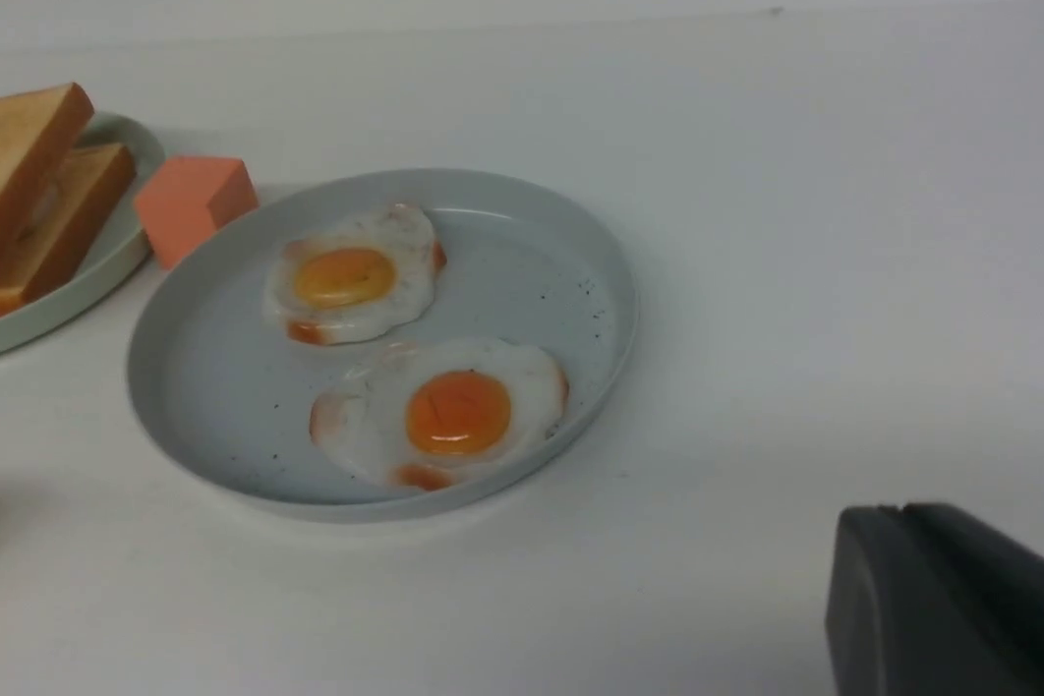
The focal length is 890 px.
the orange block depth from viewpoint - 37 centimeters
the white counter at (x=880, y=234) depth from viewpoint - 38 centimeters
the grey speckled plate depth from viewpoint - 33 centimeters
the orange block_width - 5 centimeters
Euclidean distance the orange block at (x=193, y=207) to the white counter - 29 centimeters
